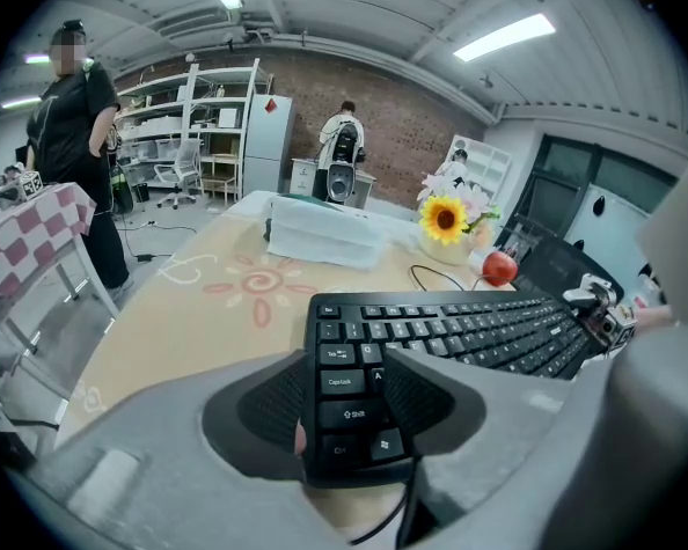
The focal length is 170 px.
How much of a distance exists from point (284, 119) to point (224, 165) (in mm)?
1260

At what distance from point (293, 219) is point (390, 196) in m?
3.344

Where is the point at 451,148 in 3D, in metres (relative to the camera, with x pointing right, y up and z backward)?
(1.861, 2.182, -2.305)

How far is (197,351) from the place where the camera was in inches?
4.42

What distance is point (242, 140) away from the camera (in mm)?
1777

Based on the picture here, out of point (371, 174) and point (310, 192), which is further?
point (371, 174)

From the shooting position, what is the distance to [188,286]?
153 millimetres

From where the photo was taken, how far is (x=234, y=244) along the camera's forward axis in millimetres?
228

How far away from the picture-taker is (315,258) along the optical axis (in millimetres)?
246

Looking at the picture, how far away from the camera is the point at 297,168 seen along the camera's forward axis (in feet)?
7.194

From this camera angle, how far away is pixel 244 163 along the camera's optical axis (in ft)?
6.593

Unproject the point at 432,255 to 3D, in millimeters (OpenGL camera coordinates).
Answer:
(194, 42, -356)

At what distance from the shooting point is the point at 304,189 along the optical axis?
7.848 feet

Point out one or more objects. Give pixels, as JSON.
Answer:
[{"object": "keyboard", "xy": [480, 330]}]

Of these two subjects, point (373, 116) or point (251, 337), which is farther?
point (373, 116)

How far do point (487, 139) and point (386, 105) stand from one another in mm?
2122

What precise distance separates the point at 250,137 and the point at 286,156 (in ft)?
2.094

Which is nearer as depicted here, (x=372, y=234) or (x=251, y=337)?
(x=251, y=337)
